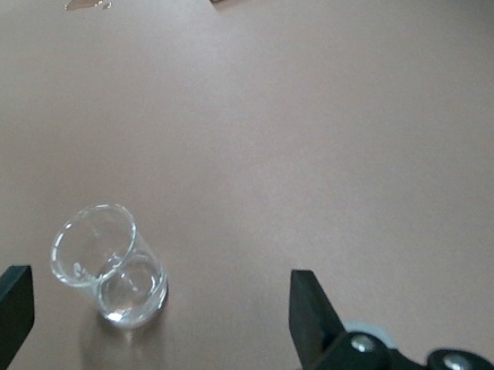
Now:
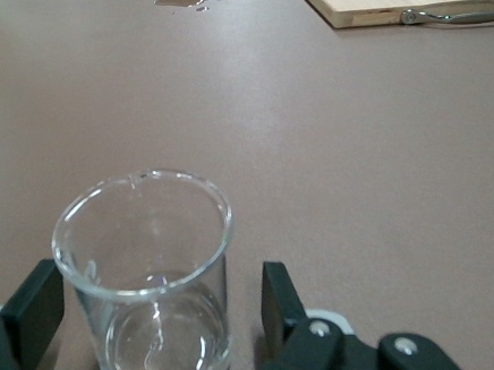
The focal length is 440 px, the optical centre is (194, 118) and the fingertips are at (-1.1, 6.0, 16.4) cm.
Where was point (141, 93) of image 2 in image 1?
[78, 113]
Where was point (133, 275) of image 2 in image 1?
[101, 262]
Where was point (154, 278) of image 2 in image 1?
[112, 259]
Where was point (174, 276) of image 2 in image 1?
[122, 253]
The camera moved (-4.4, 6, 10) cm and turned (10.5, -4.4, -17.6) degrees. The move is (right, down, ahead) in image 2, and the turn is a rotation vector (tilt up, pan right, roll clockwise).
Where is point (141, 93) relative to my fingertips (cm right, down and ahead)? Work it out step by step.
Match in image 1: (78, 113)
Lens distortion: small
Without the rotation = (78, 113) rotated by (-10.5, 4.4, 17.6) degrees = (107, 163)
Shift in y = 163 - 93 = 70 px
Pixels from centre = 163 - 118 = 45 px
Depth = (focal length * move down - pixels from centre * move ahead) / shift = (440 * 6 - 45 * 10) / 70 = (2640 - 450) / 70 = 2190 / 70 = 31.3 cm
Right of the camera = (x - centre x) * depth / focal length = (141 - 194) * 31.3 / 440 = -3.8 cm
Down from the camera = (y - centre y) * depth / focal length = (93 - 118) * 31.3 / 440 = -1.8 cm
From the fingertips = (right, down, depth) - fingertips = (-3.8, -1.8, 31.3) - (-1.1, 6.0, 16.4) = (-2.7, -7.8, 14.9) cm
Would the fingertips close on that exact spot? no
